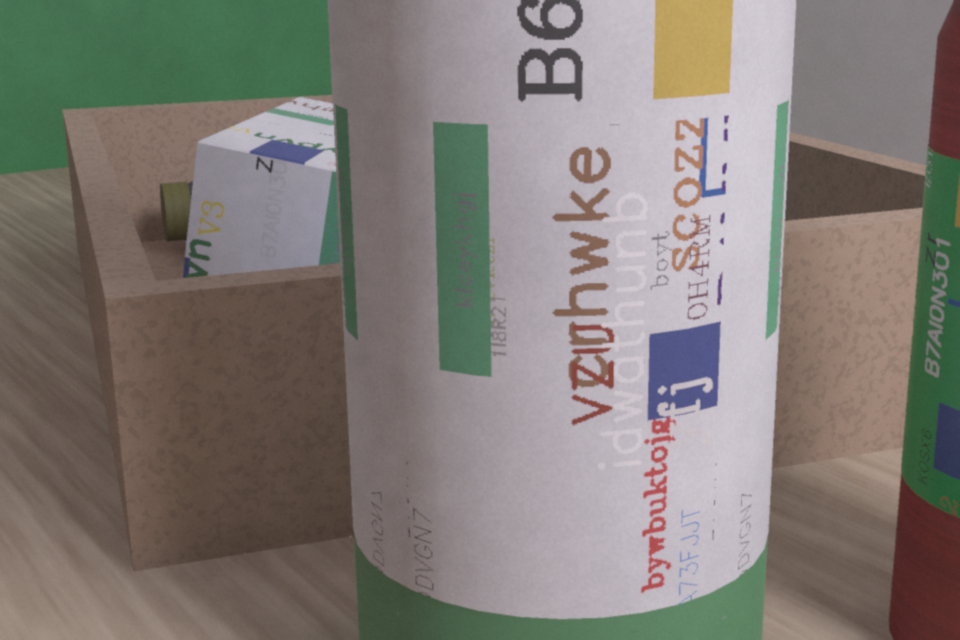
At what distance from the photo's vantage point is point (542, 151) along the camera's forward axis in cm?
21.1

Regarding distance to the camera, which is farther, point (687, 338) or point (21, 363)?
point (21, 363)

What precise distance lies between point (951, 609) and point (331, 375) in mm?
163

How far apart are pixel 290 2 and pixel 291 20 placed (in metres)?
0.014

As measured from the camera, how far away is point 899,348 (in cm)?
40.3

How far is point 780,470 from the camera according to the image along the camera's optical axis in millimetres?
398

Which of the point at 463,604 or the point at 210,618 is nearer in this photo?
the point at 463,604

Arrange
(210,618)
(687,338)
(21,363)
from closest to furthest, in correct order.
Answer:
1. (687,338)
2. (210,618)
3. (21,363)

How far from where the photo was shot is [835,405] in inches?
15.79

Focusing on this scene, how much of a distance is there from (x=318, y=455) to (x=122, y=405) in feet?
0.177

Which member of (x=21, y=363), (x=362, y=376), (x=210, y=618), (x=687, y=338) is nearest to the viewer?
(x=687, y=338)

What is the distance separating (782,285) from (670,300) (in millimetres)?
171

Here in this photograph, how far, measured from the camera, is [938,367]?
0.894ft

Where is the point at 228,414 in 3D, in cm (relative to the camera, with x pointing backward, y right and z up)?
(-33.8, -6.6, -2.5)

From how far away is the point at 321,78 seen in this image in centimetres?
105.5

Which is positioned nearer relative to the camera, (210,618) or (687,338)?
(687,338)

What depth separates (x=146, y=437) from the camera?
0.333m

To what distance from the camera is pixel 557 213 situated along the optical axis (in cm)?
21.4

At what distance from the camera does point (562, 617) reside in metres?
0.235

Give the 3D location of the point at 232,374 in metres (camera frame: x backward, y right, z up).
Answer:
(-0.335, -0.064, -0.014)

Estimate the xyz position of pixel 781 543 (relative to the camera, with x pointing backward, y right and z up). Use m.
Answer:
(-0.351, 0.082, -0.061)

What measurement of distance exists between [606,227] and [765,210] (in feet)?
0.116

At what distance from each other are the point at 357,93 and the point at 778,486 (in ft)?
0.700
